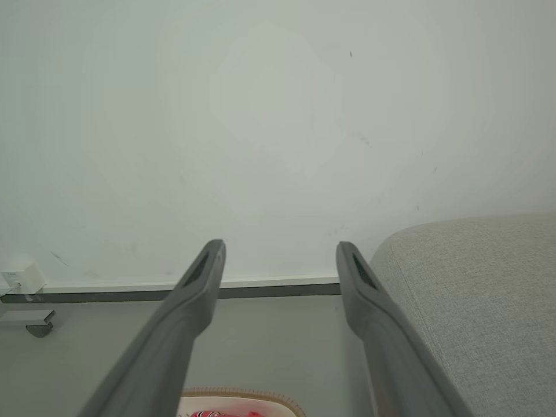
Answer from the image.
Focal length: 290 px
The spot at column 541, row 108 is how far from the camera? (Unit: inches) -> about 21.7 inches
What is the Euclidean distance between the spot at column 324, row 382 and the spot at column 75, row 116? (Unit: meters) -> about 0.824 meters
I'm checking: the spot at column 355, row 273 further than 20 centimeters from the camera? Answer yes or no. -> no
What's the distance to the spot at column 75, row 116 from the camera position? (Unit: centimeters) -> about 67.4 centimeters
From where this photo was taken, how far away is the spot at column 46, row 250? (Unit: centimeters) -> about 85.5 centimeters
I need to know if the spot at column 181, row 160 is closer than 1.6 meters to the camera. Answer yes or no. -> yes
